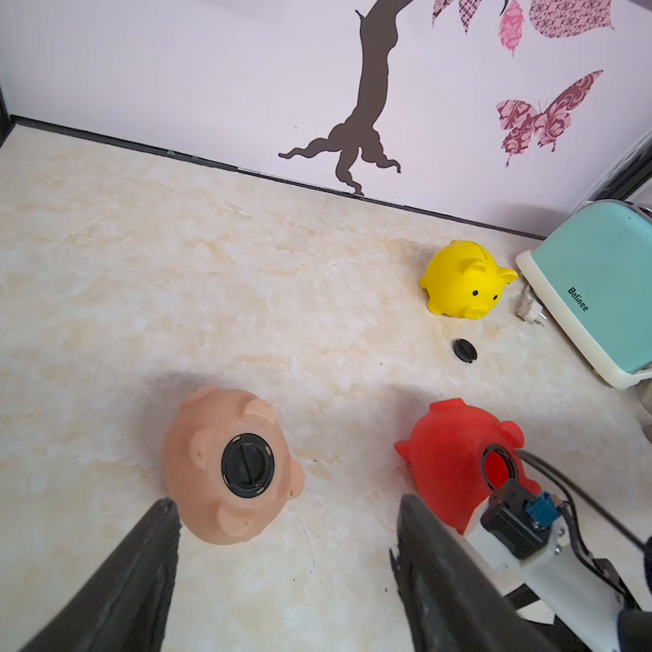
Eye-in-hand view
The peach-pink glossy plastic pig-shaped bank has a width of 9.8 cm.
